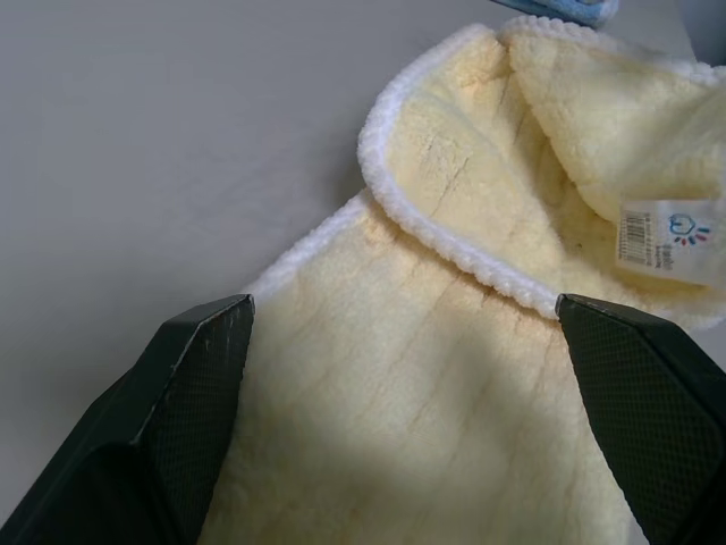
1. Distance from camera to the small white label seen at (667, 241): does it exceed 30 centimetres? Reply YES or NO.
NO
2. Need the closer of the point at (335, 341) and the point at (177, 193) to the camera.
the point at (335, 341)
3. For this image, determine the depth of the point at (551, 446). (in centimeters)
11.1 centimetres
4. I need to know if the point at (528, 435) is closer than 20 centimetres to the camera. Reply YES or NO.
YES
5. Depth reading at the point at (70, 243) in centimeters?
13.2 centimetres
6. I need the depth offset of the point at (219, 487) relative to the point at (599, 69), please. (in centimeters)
-7.9 centimetres
